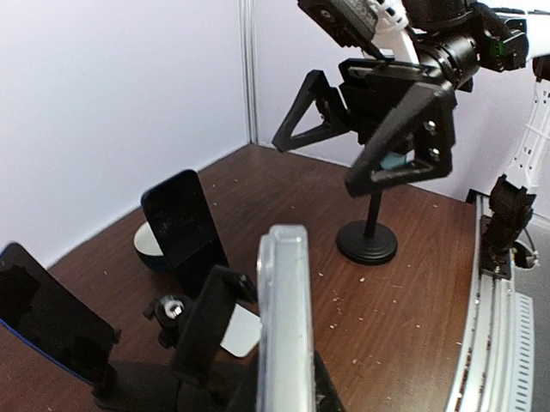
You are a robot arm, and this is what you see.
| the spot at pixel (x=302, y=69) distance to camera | 76.8 cm |
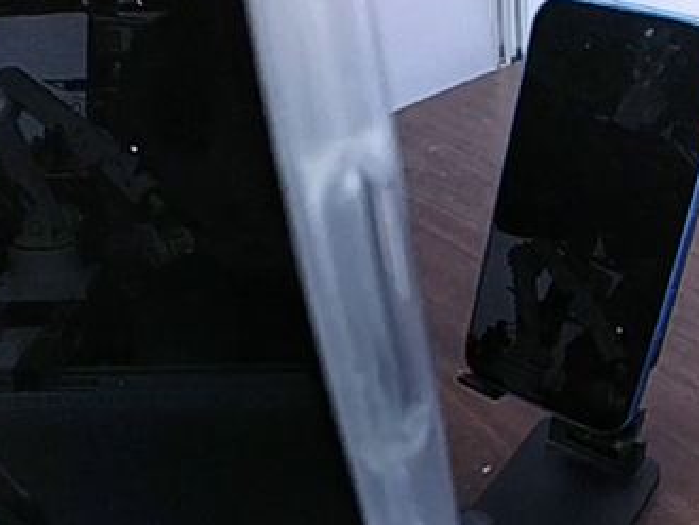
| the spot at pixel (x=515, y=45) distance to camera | 82.3 cm |
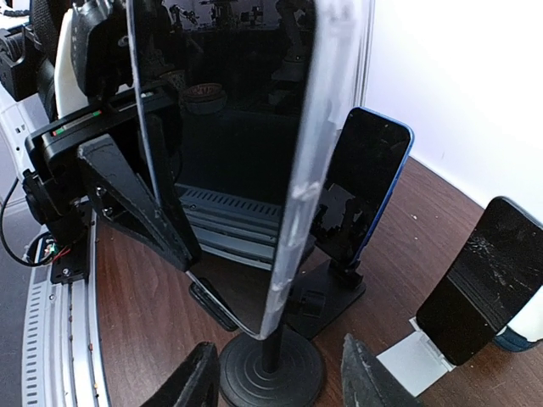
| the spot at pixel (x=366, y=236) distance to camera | 25.4 cm |
